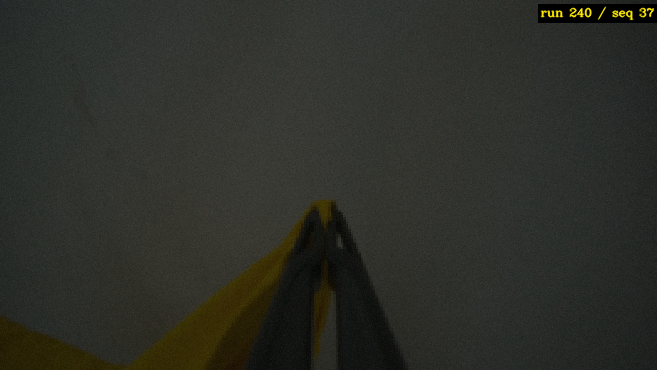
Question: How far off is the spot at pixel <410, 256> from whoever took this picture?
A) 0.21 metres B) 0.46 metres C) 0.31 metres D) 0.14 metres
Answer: C

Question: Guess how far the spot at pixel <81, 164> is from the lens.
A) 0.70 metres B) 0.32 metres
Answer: B

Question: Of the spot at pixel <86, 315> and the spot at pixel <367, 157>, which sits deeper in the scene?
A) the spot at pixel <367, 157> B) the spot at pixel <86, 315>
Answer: B

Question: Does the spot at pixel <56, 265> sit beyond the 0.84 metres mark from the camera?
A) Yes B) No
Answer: B

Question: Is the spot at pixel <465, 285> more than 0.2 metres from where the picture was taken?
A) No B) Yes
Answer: B

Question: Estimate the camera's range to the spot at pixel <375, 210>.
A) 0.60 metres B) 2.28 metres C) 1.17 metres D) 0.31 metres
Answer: D

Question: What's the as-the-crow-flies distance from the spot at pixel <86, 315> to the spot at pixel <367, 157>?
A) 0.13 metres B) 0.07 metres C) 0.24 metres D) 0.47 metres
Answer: D

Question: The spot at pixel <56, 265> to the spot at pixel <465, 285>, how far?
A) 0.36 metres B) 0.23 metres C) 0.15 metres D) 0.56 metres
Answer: D

